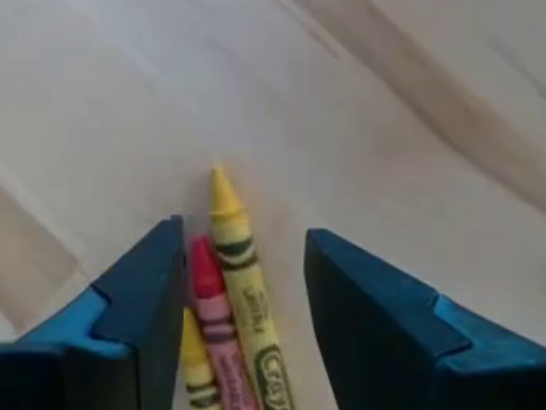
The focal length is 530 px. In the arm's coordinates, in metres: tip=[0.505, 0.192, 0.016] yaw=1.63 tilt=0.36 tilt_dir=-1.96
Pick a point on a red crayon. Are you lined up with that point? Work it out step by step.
Red crayon: pixel (217, 338)
Spot straight below the gripper: (271, 226)
Offset right in the image ~ -0.012 m
Offset up in the image ~ -0.026 m
Image right, in the arm's axes = (cos(yaw), sin(yaw)) = (cos(1.63), sin(1.63)) = (-0.059, 0.998)
Image up, in the arm's axes = (-sin(yaw), cos(yaw)) = (-0.998, -0.059)
Move = offset right * image right + offset up * image up = -0.012 * (-0.059, 0.998) + (-0.026) * (-0.998, -0.059) = (0.027, -0.010) m
New position = tip + move = (0.505, 0.192) + (0.027, -0.010) = (0.532, 0.182) m
Length of the move = sqrt(0.027**2 + (-0.010)**2) = 0.029 m
Lined up (within 0.02 m)? 0.029 >= 0.02, so no
